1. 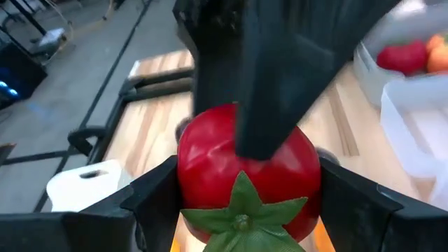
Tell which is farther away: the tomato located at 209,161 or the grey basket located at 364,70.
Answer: The grey basket.
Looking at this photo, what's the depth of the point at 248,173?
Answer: 75 mm.
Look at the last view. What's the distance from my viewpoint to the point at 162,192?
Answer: 75 mm.
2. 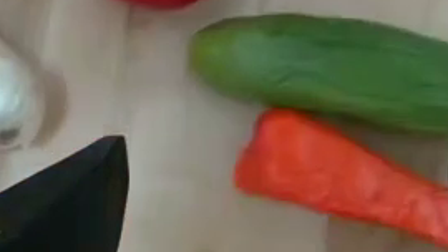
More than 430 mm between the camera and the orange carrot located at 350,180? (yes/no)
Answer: No.
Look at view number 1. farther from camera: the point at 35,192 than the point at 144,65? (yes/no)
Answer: Yes.
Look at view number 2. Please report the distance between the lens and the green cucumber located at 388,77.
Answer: 196 mm.
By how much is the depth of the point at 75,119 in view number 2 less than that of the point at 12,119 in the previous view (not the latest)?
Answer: 2415 mm.
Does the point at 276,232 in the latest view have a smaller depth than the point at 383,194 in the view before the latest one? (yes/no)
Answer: No.
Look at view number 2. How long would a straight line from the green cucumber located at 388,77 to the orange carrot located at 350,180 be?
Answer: 41 mm.
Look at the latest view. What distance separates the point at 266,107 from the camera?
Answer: 232 mm.
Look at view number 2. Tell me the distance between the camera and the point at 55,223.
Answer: 77 mm.
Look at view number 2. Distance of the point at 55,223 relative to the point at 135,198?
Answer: 154 mm.
